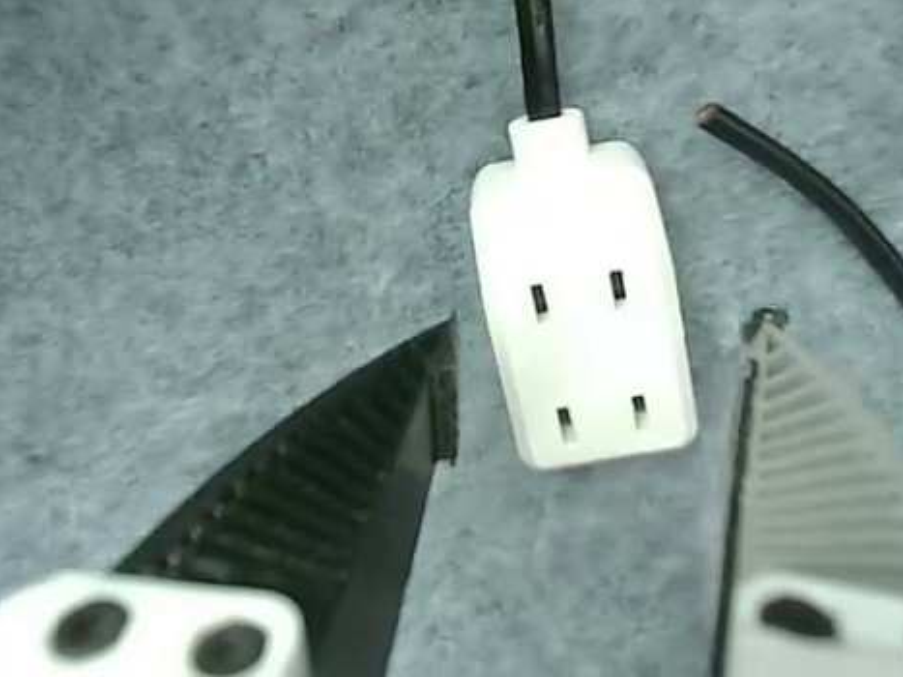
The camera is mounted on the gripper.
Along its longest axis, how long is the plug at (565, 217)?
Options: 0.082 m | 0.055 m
0.055 m
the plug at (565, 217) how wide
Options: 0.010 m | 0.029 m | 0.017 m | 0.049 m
0.029 m
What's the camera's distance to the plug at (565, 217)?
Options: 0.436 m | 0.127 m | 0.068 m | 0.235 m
0.127 m
